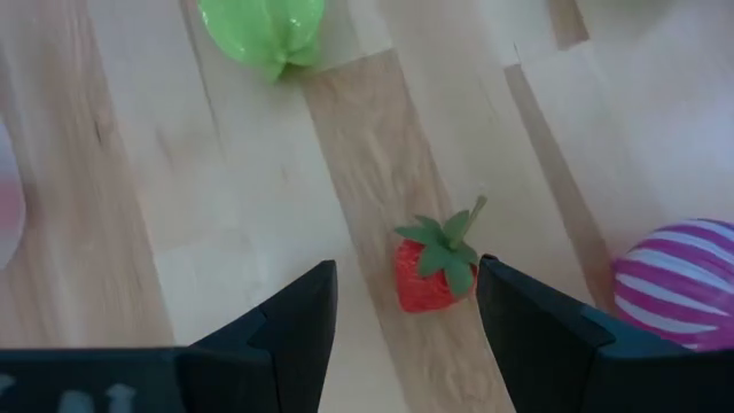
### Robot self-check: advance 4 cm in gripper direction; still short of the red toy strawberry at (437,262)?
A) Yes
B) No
B) No

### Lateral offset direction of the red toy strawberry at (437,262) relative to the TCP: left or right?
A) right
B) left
A) right

